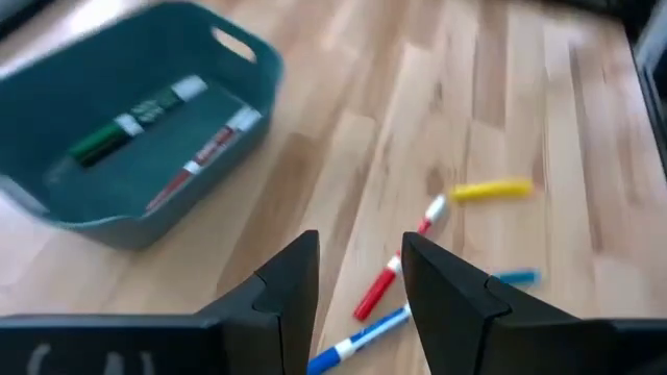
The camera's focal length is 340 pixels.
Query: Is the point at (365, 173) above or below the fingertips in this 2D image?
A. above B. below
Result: A
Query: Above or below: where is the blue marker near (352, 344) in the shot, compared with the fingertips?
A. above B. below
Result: B
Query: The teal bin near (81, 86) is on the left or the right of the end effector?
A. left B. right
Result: A
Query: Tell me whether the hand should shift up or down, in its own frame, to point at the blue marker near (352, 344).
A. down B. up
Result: A
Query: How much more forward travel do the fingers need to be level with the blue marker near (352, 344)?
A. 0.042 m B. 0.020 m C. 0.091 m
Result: C
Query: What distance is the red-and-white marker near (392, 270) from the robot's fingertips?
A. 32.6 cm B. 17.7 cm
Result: B
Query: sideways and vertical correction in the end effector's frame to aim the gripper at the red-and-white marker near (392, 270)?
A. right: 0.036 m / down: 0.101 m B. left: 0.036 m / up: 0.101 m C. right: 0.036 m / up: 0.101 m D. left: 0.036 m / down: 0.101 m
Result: A
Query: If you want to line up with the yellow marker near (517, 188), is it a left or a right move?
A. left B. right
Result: B
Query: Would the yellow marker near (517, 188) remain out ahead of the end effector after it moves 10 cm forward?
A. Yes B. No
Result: A
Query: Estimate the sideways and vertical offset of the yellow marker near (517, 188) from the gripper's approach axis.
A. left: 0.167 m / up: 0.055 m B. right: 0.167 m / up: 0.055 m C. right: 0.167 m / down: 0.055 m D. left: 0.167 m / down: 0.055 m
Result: C
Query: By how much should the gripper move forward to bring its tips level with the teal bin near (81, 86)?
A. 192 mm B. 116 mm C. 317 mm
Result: A
